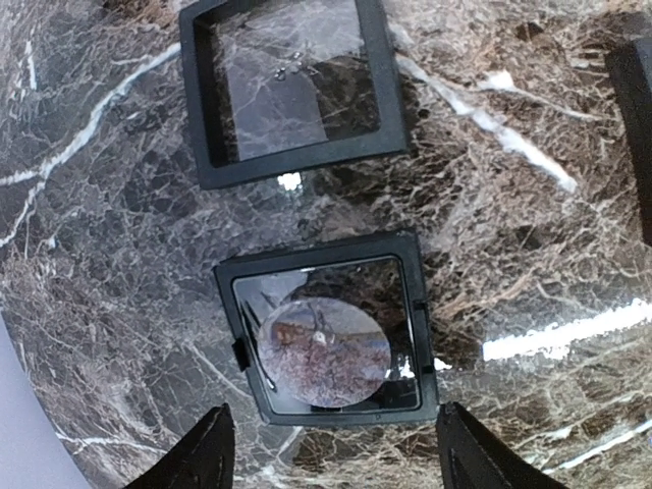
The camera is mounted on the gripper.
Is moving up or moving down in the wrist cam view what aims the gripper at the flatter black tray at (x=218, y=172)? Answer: Up
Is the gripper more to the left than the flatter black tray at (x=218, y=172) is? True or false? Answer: False
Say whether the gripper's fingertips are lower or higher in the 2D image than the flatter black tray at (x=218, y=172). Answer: Lower
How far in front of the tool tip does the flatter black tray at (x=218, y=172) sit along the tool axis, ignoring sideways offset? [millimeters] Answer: ~46 millimeters
